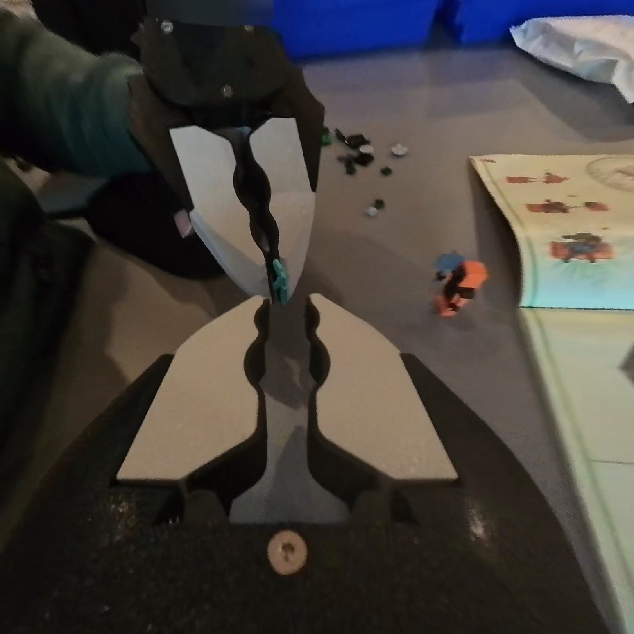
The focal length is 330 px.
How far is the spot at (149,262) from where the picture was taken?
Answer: around 27.9 centimeters
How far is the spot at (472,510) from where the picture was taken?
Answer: around 6.1 centimeters
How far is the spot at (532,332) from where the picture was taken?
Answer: around 23.5 centimeters
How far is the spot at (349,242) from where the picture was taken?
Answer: around 29.1 centimeters
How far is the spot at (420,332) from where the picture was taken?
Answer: around 24.1 centimeters
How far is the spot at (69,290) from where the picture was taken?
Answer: around 25.9 centimeters
